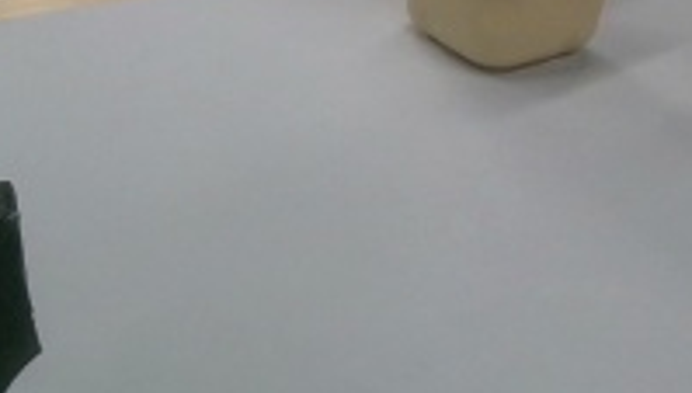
Q: Estimate the real-world distance between point column 544, row 391 and point column 568, row 50.
A: roughly 22.2 centimeters
Q: Could you figure out which of point column 620, row 137 and point column 60, row 332 is farther away?
A: point column 620, row 137
Q: What distance is point column 554, row 373 from the camera at?
A: roughly 22.9 centimeters
Q: Is point column 113, row 210 nearer the camera than point column 137, row 26, or is it the reverse?
A: point column 113, row 210
Q: Camera distance of point column 544, row 391?
A: roughly 22.3 centimeters
